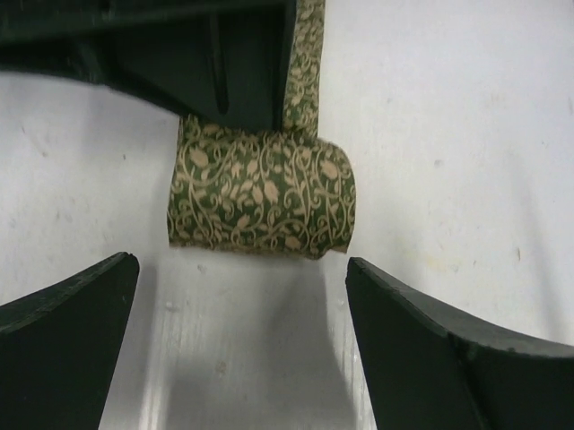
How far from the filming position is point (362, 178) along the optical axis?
0.645 ft

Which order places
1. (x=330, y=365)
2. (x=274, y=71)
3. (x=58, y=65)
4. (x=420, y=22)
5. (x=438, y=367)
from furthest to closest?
(x=420, y=22)
(x=330, y=365)
(x=274, y=71)
(x=58, y=65)
(x=438, y=367)

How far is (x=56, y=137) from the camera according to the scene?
181 millimetres

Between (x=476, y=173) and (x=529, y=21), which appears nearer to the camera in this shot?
(x=476, y=173)

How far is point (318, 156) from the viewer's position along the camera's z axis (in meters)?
0.141

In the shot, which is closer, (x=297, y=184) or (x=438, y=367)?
(x=438, y=367)

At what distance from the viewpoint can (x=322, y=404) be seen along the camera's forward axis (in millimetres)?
161

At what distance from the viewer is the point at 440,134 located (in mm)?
212

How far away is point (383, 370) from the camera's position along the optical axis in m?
0.109

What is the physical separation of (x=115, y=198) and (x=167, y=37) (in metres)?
0.086

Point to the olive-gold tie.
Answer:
(260, 193)

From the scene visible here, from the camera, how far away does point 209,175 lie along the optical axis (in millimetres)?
133

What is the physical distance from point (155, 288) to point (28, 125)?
0.105m

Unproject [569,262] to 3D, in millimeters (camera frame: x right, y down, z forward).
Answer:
(136, 23, 198)

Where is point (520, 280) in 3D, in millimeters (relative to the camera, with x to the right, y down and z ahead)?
(110, 31, 192)

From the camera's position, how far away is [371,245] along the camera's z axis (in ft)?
0.611

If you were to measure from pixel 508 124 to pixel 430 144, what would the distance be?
48 millimetres

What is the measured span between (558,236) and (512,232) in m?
0.024
